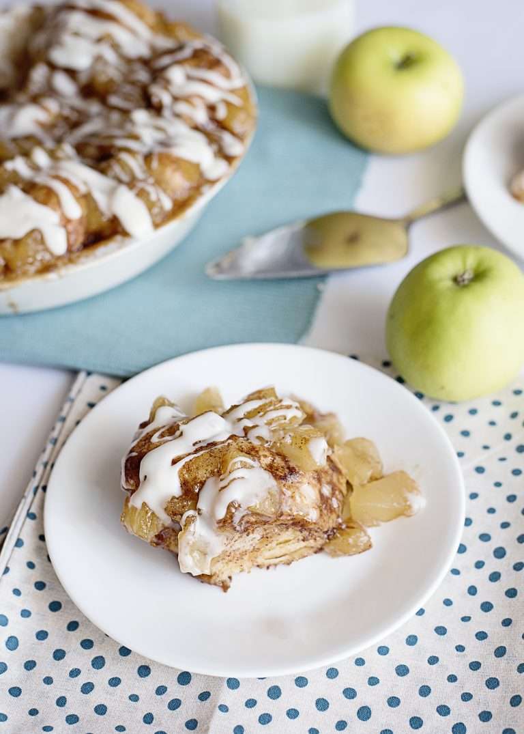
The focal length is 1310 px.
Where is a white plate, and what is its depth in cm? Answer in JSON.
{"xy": [273, 597], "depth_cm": 58.7}
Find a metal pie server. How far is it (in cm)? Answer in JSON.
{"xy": [324, 244], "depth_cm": 75.2}
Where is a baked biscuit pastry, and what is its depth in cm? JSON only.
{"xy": [253, 485], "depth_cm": 56.4}
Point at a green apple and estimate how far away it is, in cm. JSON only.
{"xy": [396, 90], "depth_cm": 79.4}
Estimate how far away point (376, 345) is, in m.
0.712
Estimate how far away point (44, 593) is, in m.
0.602
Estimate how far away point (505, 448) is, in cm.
65.2
